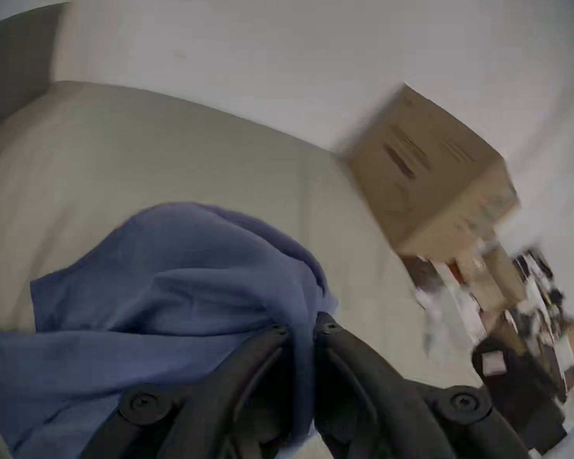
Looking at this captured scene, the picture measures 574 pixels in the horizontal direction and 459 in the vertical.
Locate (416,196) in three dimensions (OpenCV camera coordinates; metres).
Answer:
(0.451, -0.115, 0.682)

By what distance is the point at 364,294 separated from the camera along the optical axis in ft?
1.66

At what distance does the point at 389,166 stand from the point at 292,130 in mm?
448

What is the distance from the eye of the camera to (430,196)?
633 millimetres

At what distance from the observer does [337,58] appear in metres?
0.68

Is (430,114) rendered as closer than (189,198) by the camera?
No

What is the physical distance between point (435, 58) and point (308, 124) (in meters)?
0.69

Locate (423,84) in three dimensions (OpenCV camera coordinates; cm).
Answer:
(62.7, -68.4, 75.8)

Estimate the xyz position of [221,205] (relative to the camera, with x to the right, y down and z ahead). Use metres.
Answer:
(-0.145, -0.053, 0.477)

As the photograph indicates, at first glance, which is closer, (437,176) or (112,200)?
(112,200)

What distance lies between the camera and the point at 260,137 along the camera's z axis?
0.78 meters

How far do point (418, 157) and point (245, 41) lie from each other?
76.9cm

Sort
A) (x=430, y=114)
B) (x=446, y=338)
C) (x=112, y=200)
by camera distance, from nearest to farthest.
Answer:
(x=112, y=200), (x=446, y=338), (x=430, y=114)

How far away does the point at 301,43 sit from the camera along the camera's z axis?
2.064 ft

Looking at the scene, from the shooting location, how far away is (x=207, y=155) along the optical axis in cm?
56.8

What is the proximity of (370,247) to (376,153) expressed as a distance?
0.48 metres

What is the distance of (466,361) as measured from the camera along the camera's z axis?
0.51m

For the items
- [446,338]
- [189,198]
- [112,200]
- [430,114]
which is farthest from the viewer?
[430,114]

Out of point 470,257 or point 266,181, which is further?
point 470,257

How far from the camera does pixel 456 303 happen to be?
0.59 m

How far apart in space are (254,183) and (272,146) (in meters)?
0.27

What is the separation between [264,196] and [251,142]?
0.28 m

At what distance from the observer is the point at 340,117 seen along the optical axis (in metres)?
0.90
